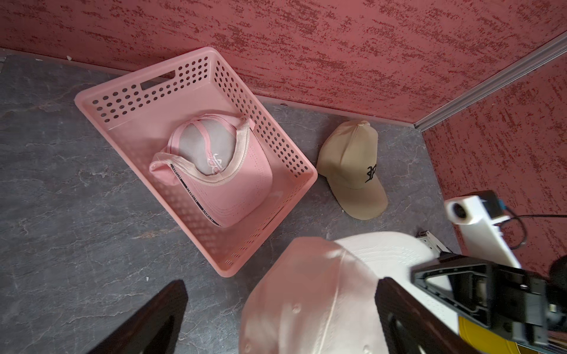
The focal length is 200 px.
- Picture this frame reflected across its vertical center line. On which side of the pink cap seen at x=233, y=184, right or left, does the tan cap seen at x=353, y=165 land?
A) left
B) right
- A)
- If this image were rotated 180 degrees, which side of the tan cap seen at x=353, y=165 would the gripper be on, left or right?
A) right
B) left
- A)
